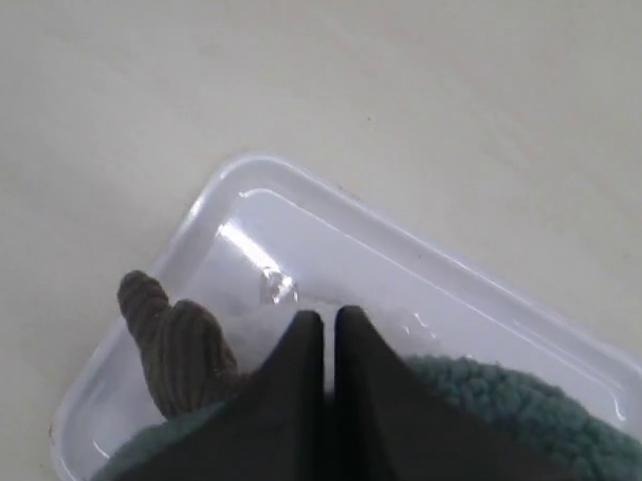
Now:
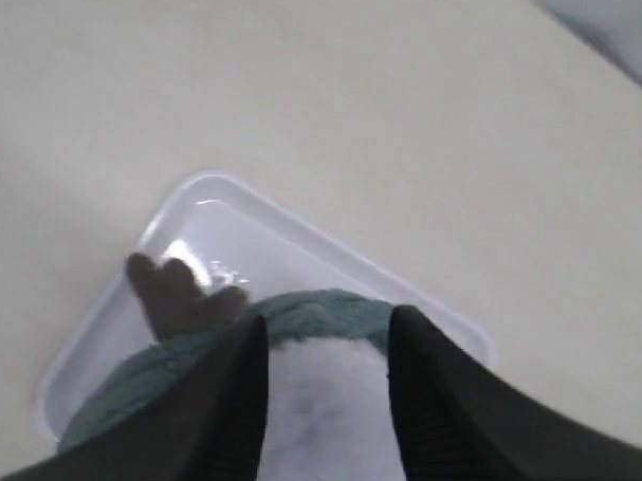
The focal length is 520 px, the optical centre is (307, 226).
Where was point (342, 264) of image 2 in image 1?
[437, 274]
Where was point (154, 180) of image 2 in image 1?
[187, 165]
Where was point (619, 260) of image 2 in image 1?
out of view
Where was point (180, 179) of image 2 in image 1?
[219, 163]
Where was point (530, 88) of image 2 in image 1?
out of view
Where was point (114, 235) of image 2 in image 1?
[138, 237]
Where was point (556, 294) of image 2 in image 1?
out of view
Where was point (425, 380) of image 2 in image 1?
on the gripper
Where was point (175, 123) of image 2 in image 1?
[211, 89]
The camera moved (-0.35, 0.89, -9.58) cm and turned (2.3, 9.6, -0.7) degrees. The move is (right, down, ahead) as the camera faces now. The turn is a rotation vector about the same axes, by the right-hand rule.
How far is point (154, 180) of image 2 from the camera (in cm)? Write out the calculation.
Match in image 1: (187, 165)
Lens distortion: small
With the camera's turn undone = (187, 165) rotated by (-2.3, -9.6, 0.7) degrees = (92, 181)
Disparity in x = 92 - 154 = -62 px
Pixels from centre = 92 - 307 = -215 px
Depth = (focal length · move right - pixels from centre · move ahead) / disparity = (520 · (-0.35) - (-215) · (-9.58)) / (-62) = (-182 - 2059.7) / (-62) = -2241.7 / (-62) = 36.2 cm
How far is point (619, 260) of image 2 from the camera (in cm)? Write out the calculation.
Match in image 1: out of view, so can't triangulate
Estimated depth ≈ 42.3 cm
